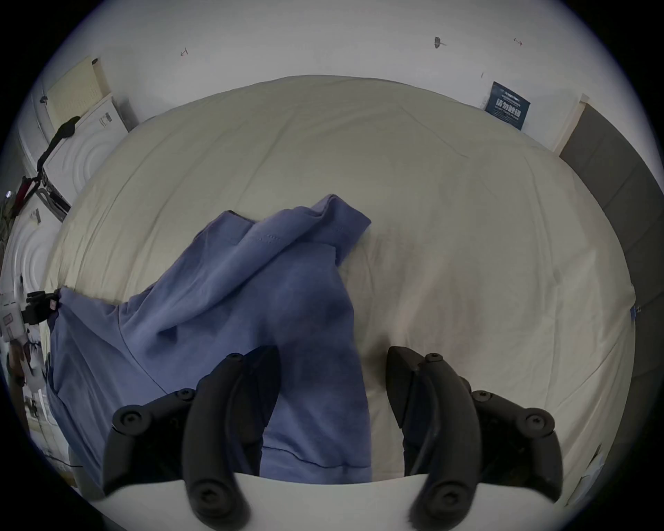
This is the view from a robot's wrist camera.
Operator: Pick the farther one: the surface at 364,351 or the surface at 504,233.
A: the surface at 504,233
B: the surface at 364,351
Robot: A
Operator: what is distance of the surface at 388,195 to the camera
A: 15.2 cm
B: 22.6 cm
Robot: A
Operator: Range to the surface at 487,339?
A: 3.1 cm
B: 5.6 cm
C: 10.0 cm
Robot: C
Operator: The surface at 238,111 and the surface at 404,422: which is further from the camera?
A: the surface at 404,422
B: the surface at 238,111
Robot: B
